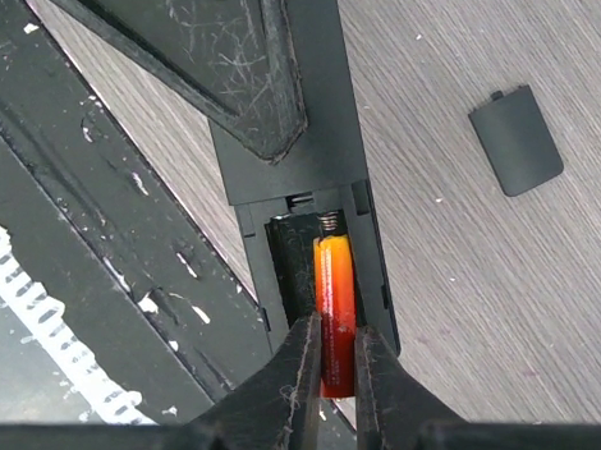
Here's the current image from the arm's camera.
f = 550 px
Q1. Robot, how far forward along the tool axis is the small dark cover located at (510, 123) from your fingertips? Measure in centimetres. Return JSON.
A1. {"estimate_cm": 18.9}

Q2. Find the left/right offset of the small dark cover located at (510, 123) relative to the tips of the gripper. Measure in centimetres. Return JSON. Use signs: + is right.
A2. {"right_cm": 9.6}

